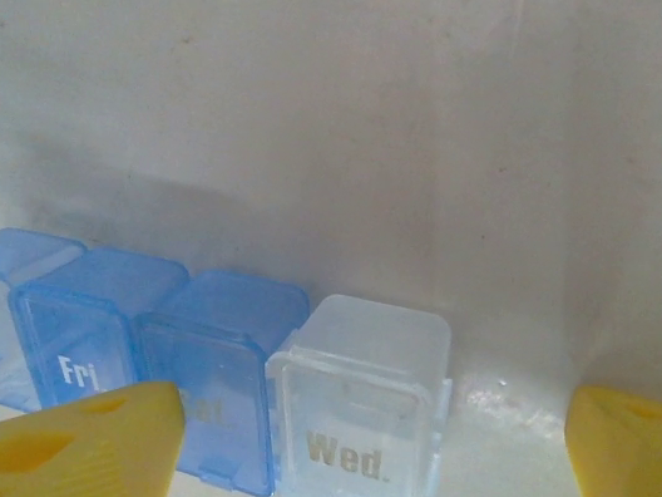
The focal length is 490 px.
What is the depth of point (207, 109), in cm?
10.1
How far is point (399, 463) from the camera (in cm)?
8.5
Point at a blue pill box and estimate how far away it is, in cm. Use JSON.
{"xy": [210, 340], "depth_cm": 8.8}
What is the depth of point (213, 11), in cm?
9.5
